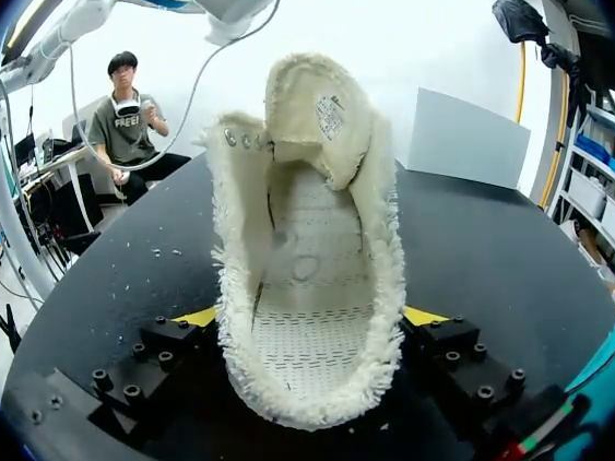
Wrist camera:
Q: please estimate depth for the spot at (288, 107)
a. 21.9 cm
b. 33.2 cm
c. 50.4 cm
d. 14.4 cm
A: d
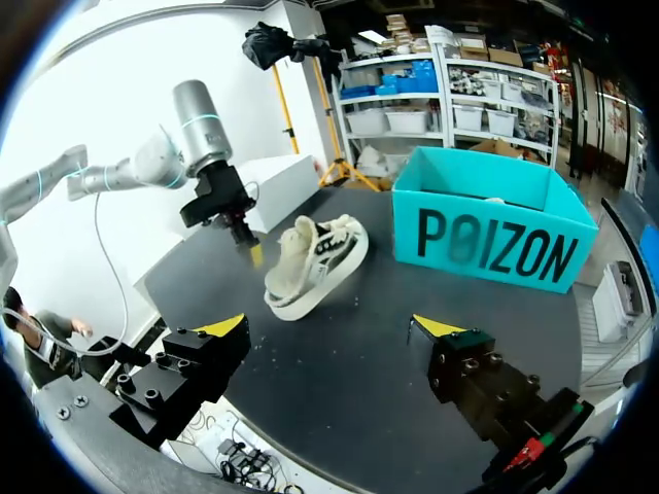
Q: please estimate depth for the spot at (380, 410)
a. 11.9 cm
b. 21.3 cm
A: b
